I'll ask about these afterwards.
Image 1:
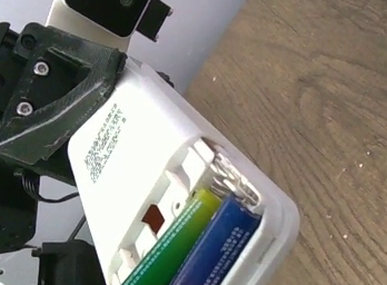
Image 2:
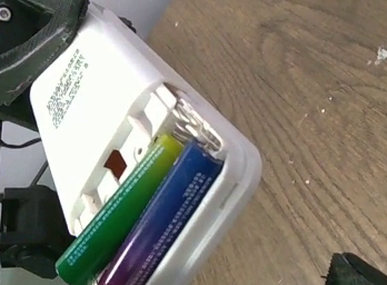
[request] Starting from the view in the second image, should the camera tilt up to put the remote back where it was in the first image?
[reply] Yes
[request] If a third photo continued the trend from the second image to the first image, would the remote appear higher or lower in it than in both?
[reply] Lower
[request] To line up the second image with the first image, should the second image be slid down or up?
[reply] Down
